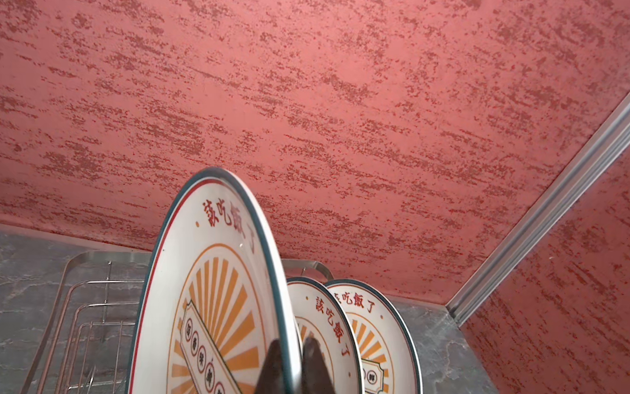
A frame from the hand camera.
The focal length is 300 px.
In terms of distance from the camera, by what margin does the surface at [570, 65] exceed the surface at [97, 145], in millimetres?

92 millimetres

Roughly how far is the surface at [97, 145] from the surface at [208, 173] in the actual scene, in millimetres?

315 millimetres

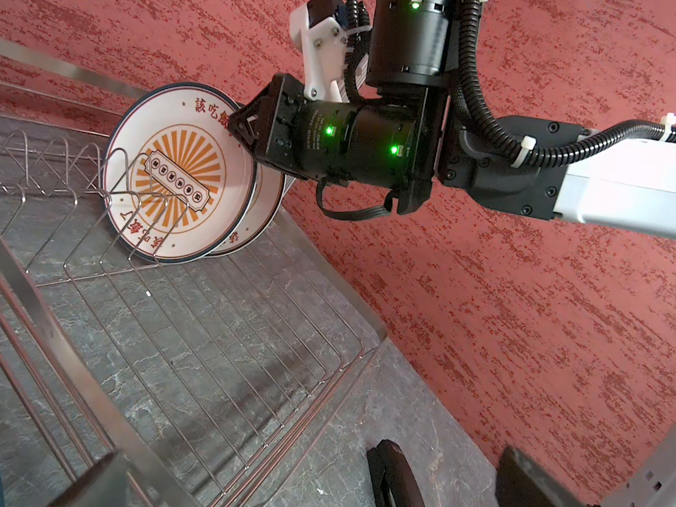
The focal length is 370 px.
In terms of distance from the camera, by what margin does the surface at [451, 286] exceed the surface at [569, 496], in millimetres?

673 millimetres

Roughly how far is the surface at [569, 496] from the surface at [420, 413] in the actual scene, in millimetres?

550 millimetres

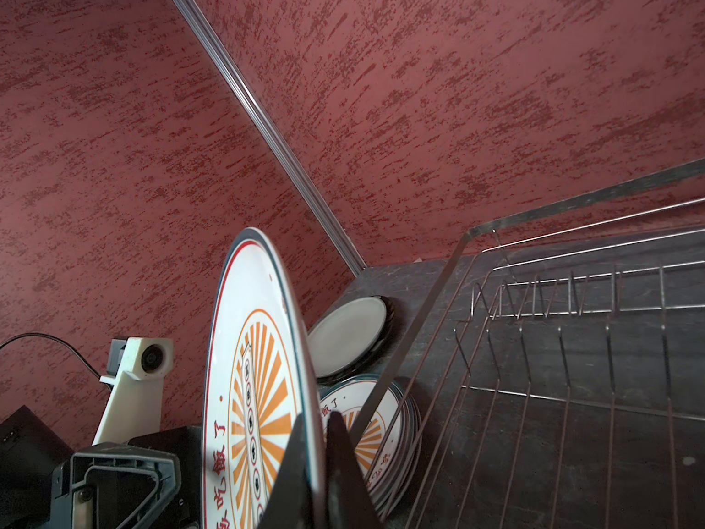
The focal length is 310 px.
In terms of distance from the camera, by what margin does the surface at [383, 199] exceed the surface at [583, 233], in millimetres?

221 millimetres

Roughly how far is the surface at [383, 199] from the surface at [269, 473] in the actual scene, in millimetres?

663 millimetres

